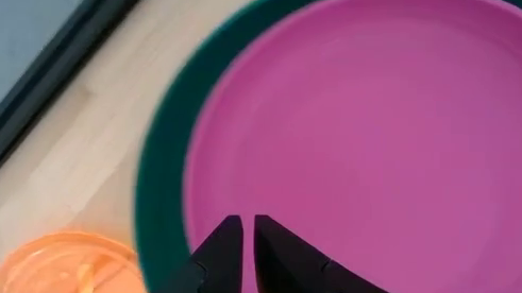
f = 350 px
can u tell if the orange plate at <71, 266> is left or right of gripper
left
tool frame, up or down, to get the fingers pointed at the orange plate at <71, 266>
down
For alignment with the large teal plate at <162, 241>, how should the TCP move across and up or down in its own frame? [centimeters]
4.0 centimeters to the left, 4.5 centimeters down
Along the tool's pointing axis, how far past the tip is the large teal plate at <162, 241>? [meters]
0.072 meters
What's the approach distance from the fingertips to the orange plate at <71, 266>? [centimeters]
10.8 centimeters
